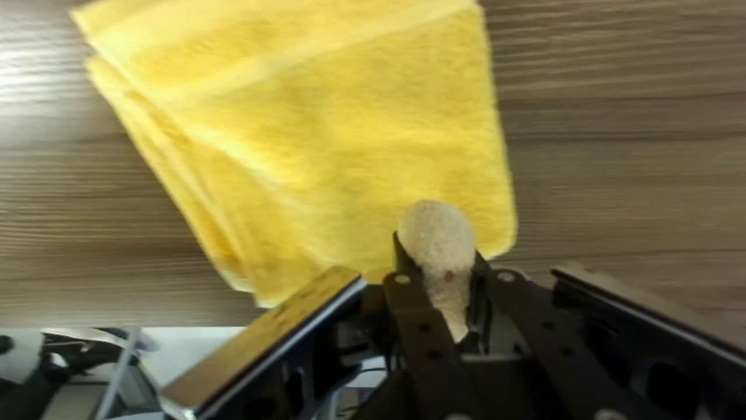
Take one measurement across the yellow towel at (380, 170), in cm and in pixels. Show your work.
Actual size ≈ 19.1 cm
Edge pixels: (152, 170), (509, 170)
Size in the image = 509 - 152 = 357 px
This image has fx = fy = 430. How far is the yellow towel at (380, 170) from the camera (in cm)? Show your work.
Depth = focal length × actual size / size in the image = 430 × 19.1 / 357 = 23.0 cm
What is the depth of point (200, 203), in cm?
23.7
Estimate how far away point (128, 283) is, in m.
0.300
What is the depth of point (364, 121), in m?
0.210
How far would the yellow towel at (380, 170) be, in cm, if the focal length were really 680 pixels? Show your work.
Depth = focal length × actual size / size in the image = 680 × 19.1 / 357 = 36.4 cm
